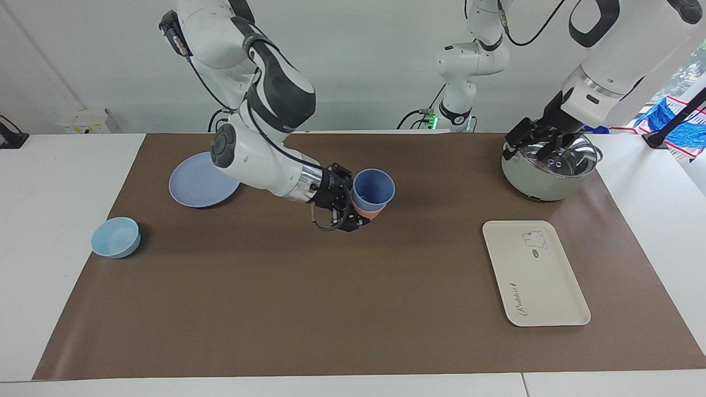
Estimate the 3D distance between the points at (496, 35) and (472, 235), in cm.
61.8
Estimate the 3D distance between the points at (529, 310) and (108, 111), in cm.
220.4
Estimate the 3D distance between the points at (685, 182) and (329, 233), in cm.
122.5
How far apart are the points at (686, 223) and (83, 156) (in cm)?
197.5
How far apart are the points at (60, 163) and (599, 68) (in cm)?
149.4
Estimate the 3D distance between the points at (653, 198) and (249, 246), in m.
1.292
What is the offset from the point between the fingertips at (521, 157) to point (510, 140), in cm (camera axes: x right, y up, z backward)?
-6.1, 2.2, 7.9
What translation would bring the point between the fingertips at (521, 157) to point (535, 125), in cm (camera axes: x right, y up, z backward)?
-2.2, 4.8, 9.8
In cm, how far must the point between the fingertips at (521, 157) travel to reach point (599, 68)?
23.5
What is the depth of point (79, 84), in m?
1.729
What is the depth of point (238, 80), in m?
1.194
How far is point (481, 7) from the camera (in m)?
0.985
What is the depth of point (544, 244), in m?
0.987
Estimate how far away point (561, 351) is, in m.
0.821
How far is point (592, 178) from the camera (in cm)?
112.9
